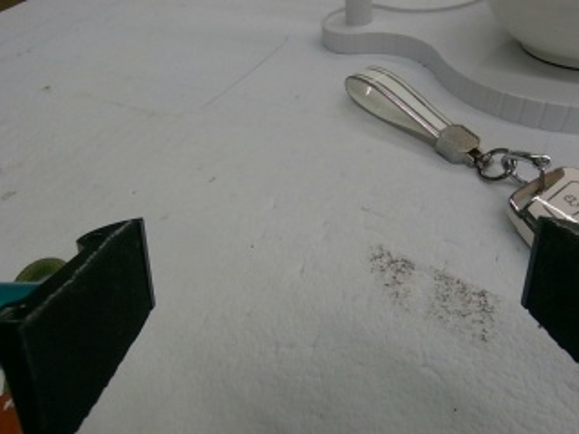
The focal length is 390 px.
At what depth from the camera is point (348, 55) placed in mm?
291

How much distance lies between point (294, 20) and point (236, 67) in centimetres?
9.0

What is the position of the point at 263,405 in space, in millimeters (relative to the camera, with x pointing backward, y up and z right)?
(-129, -62, -9)

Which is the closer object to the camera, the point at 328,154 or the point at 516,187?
the point at 516,187

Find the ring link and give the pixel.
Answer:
(498,163)

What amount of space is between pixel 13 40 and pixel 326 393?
0.515 m

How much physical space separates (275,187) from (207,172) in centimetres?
4.3

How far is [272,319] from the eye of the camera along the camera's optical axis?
15.1 cm

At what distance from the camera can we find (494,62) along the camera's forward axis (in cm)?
22.8

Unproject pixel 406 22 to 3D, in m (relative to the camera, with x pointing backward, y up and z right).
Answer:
(-0.283, 0.141, 0.085)

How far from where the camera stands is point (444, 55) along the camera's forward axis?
9.54 inches

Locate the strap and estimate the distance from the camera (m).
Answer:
(400,100), 0.211 m

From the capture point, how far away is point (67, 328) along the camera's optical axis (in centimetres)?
6.4

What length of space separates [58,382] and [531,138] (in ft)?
0.723

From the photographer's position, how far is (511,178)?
18.0cm

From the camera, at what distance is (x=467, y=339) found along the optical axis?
0.133 metres

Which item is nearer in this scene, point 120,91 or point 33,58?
point 120,91

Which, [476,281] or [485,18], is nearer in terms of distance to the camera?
[476,281]

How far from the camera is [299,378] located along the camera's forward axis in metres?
0.133
